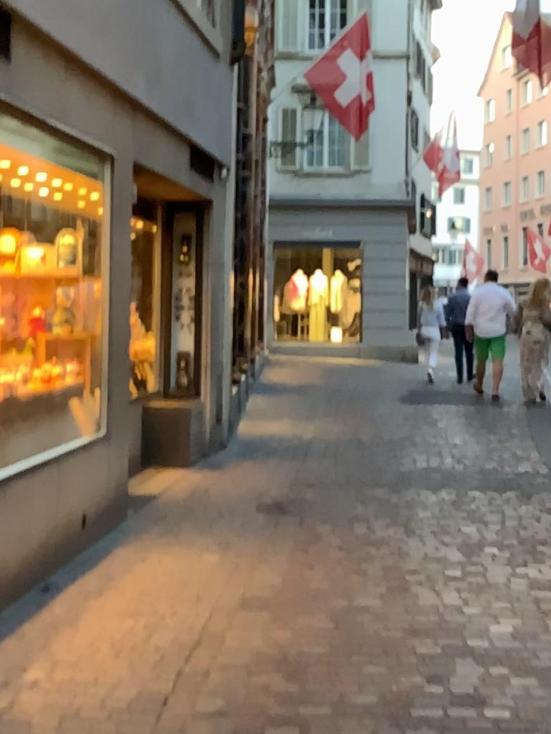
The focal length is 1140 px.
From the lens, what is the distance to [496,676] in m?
4.17

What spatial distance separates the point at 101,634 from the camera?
4.59 metres

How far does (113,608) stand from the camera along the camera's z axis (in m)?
4.94

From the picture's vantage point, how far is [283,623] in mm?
4825
